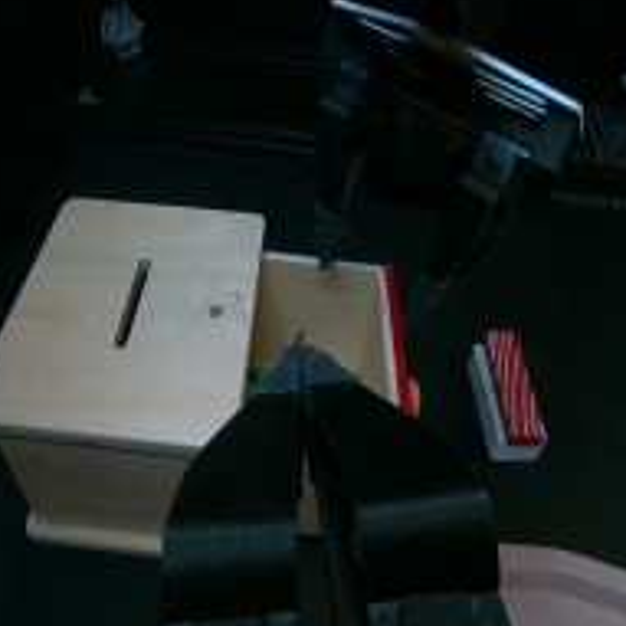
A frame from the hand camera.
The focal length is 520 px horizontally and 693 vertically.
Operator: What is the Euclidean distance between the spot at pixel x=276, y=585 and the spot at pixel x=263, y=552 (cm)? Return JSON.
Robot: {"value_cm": 0.4}
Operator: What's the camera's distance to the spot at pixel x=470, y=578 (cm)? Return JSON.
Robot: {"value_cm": 7.4}
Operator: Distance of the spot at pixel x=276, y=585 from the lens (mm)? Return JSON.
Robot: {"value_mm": 71}
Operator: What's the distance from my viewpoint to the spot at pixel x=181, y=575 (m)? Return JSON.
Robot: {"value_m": 0.070}
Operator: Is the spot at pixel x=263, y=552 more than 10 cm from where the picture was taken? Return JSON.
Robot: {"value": false}
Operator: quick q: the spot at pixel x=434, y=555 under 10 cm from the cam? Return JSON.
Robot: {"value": true}
